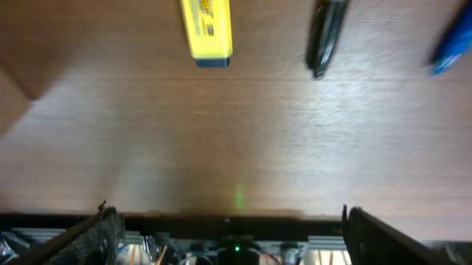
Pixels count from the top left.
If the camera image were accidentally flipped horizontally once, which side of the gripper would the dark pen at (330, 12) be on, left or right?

left

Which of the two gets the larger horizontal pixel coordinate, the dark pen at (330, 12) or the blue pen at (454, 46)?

the blue pen

